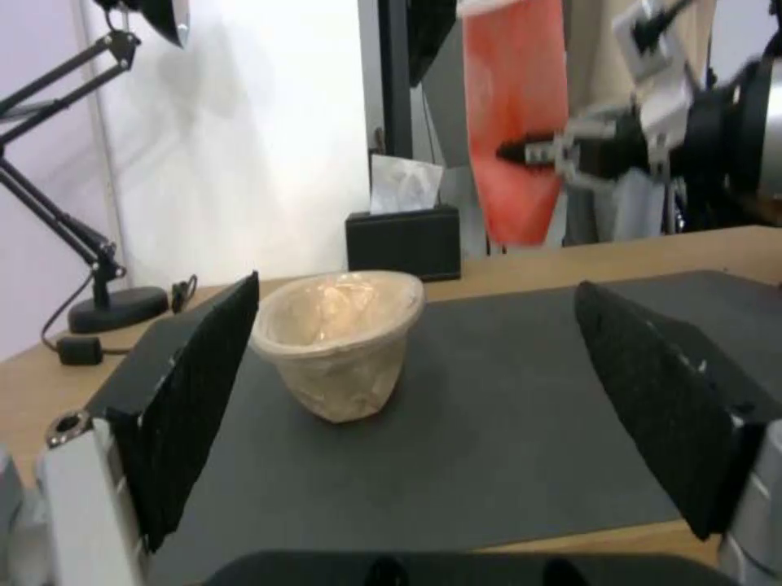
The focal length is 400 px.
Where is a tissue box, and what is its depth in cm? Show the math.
Location: (416, 242)
Edge pixels: (347, 249), (459, 241)
Apparent size = √((459 − 347)² + (249 − 241)²) = 112 px
Physical size ≈ 19.6 cm
Depth = focal length × physical size / apparent size = 400 × 19.6 / 112 = 70.0 cm
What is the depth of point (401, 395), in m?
0.374
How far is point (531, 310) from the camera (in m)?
0.533
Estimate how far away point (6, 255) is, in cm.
79.8
